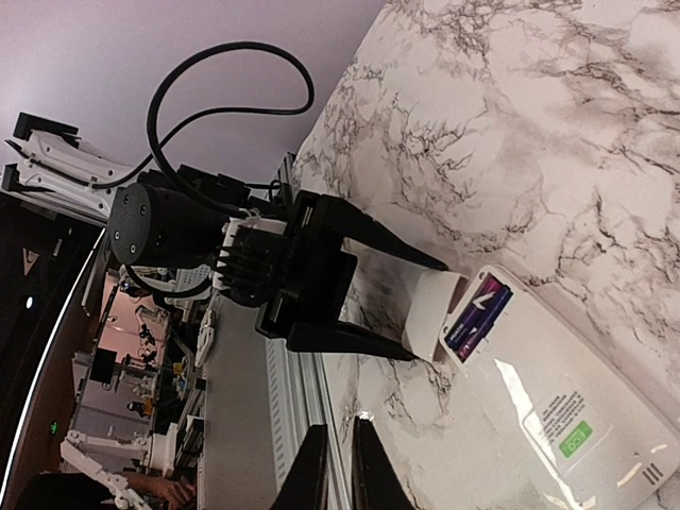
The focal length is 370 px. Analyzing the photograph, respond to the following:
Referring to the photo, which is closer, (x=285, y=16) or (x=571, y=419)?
(x=571, y=419)

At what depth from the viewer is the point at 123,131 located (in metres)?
0.640

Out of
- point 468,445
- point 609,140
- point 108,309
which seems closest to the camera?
point 609,140

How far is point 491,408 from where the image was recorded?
145mm

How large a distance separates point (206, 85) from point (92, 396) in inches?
136.58

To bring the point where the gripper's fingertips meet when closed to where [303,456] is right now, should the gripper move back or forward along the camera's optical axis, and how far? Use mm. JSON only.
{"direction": "back", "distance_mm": 20}

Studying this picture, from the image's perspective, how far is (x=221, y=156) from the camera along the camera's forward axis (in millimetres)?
721

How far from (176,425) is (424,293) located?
98.0 cm

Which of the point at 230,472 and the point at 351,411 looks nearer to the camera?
the point at 351,411

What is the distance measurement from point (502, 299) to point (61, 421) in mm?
4751

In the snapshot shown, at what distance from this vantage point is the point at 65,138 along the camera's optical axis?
36.1cm

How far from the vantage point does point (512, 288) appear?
0.160m

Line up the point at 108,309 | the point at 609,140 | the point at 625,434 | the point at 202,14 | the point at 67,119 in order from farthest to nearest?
the point at 108,309, the point at 67,119, the point at 202,14, the point at 609,140, the point at 625,434

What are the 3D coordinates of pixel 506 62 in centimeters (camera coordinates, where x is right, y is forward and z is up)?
(12.7, 22.2, 13.9)

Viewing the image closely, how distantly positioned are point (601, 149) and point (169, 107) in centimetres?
70.0

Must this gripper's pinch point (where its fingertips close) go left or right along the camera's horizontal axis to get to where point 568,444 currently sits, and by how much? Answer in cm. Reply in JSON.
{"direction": "right", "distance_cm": 8.7}

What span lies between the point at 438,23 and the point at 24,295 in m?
5.147

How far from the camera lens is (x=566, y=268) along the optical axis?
0.488ft

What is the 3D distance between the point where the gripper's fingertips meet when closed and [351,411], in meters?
0.189

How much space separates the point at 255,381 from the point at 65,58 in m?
0.699

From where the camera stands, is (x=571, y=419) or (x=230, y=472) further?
(x=230, y=472)

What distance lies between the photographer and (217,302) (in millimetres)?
907

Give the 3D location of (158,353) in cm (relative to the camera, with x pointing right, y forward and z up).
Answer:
(-172.6, 329.1, -100.6)

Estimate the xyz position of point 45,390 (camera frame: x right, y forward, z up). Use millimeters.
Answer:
(-3406, 3212, -1638)

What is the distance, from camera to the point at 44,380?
10.724 ft

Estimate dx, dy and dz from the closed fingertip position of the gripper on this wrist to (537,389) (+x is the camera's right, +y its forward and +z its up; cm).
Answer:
(8.2, 3.4, -0.5)

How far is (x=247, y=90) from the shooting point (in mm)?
634
